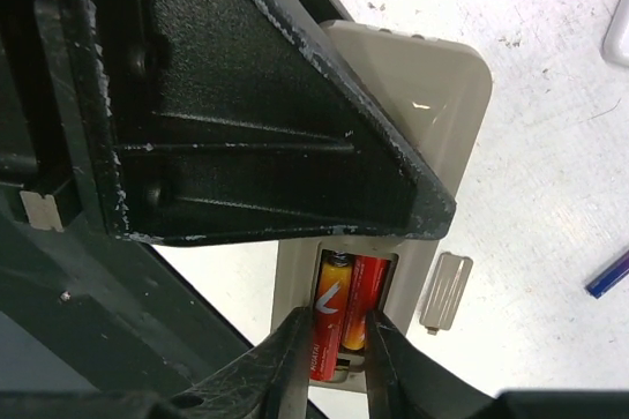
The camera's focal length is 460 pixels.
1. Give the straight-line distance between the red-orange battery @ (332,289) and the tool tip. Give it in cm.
1.1 cm
